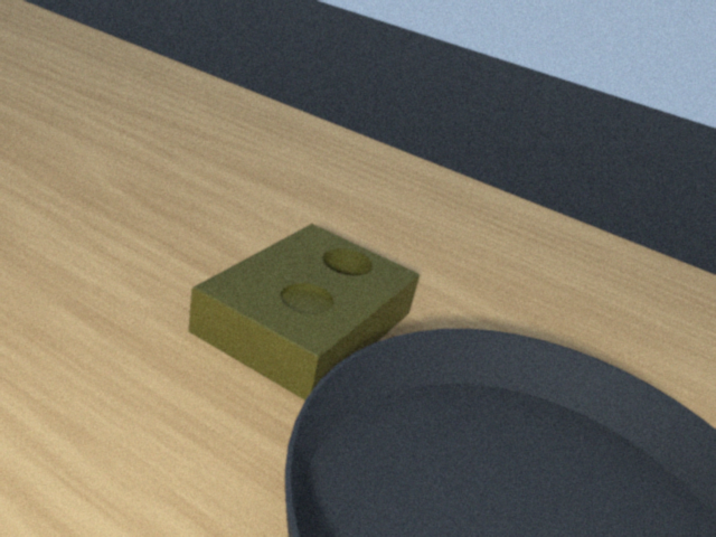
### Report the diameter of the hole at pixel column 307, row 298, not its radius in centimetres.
2.0 cm

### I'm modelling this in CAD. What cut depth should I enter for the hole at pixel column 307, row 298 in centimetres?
0.3 cm

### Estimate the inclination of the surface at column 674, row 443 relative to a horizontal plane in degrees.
78 deg

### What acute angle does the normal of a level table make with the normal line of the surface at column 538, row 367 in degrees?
78 deg

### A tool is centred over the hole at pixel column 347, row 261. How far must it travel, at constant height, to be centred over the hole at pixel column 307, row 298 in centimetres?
3.5 cm

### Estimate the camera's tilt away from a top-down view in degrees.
60 deg

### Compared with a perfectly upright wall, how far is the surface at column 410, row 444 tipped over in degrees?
90 deg

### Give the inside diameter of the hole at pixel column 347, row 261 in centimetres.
2.1 cm

